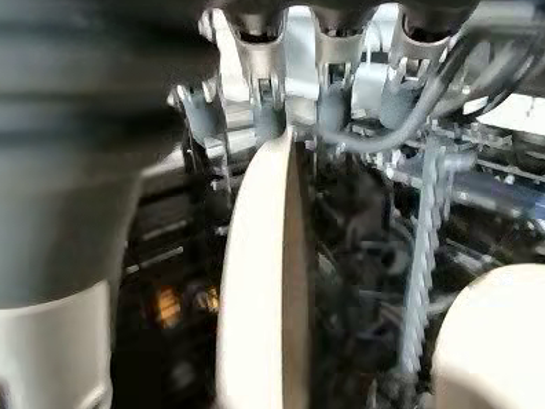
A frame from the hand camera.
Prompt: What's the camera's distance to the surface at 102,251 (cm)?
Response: 6.1 cm.

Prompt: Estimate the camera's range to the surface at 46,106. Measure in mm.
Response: 48 mm.

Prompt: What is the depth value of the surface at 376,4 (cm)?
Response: 8.6 cm.

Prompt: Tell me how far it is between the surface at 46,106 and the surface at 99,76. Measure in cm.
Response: 0.6 cm.

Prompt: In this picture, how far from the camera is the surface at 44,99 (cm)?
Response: 4.7 cm.

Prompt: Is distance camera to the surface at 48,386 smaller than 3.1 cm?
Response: No.

